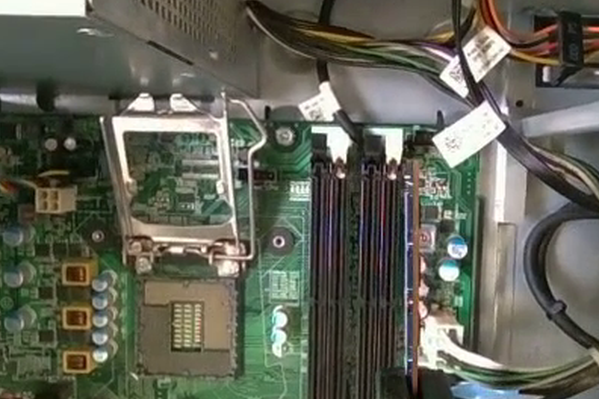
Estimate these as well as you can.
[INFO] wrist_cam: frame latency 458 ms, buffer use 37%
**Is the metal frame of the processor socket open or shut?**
Open

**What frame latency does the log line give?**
458 ms

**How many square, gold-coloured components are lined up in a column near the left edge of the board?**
There are three gold-coloured square components in the column.

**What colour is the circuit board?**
Green

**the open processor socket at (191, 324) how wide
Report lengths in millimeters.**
40 mm.

